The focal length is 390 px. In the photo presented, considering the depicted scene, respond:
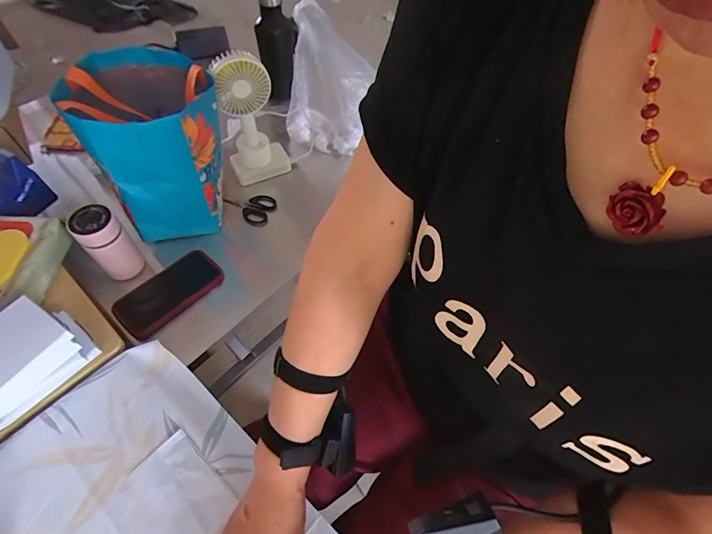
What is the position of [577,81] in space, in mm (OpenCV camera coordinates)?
(100, -84, 179)

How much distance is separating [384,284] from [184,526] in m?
0.370

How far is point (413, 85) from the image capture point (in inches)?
10.40

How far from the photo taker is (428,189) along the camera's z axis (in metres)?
0.284

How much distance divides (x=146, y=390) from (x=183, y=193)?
12.58 inches

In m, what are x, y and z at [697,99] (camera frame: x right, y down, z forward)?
(0.129, -0.063, 0.150)

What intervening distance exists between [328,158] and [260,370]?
570mm

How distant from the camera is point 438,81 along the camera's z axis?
0.244m

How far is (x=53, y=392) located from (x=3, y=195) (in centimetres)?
35.2

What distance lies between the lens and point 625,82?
0.543 feet

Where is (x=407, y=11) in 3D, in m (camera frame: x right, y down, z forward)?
(0.034, -0.168, 0.260)

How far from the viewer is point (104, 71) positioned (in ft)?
2.053

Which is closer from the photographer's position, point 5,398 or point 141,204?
point 5,398

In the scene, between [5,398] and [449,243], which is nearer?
[449,243]

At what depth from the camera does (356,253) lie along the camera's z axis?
348 millimetres

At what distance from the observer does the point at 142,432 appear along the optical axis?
507 millimetres

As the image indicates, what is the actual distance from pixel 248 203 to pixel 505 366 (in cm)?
63.7

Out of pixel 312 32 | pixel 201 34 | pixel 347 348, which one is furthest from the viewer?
pixel 201 34

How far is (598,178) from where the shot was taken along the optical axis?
0.185 meters

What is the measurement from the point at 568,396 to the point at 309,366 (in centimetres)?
21.8

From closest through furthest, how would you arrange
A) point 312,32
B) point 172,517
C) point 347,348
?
point 347,348, point 172,517, point 312,32

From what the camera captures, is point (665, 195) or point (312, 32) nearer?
point (665, 195)

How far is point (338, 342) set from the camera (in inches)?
14.78
